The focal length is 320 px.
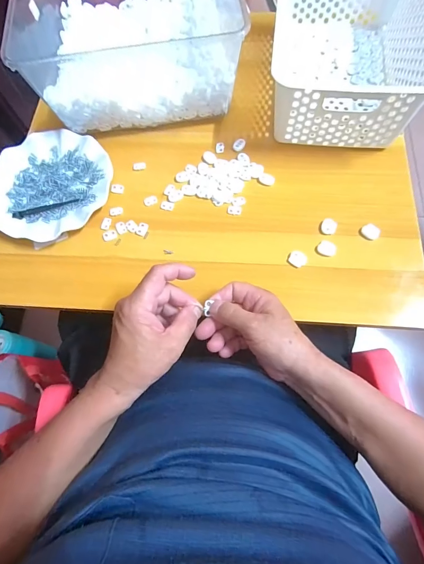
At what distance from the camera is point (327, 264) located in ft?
1.402

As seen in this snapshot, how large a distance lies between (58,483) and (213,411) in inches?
6.26

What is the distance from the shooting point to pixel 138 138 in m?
0.516

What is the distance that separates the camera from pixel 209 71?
0.473 m

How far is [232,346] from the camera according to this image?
374mm

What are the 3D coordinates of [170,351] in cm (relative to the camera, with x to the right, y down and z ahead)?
(-4.0, 6.8, 31.3)

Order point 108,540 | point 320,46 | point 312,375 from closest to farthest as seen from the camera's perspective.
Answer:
point 108,540, point 312,375, point 320,46

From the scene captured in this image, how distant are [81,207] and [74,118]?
135 mm

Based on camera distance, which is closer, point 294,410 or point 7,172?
point 294,410

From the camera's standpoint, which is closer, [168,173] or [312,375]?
[312,375]

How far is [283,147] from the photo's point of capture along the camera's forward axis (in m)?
0.496

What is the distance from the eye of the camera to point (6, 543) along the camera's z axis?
0.279 m

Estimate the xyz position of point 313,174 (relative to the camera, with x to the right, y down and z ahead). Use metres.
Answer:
(0.149, -0.158, 0.474)

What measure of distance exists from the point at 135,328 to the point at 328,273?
0.859ft

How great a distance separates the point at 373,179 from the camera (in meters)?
0.461

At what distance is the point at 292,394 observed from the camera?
1.161 ft

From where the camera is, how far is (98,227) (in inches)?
18.19

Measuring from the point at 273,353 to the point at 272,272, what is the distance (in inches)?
5.45

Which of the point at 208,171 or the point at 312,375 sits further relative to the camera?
the point at 208,171

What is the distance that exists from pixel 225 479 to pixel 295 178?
39.3 cm

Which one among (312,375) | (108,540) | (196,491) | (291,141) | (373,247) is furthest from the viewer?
(291,141)

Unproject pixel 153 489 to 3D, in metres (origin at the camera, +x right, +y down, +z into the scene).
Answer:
(-0.044, 0.158, 0.245)

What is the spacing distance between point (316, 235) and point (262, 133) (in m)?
0.194
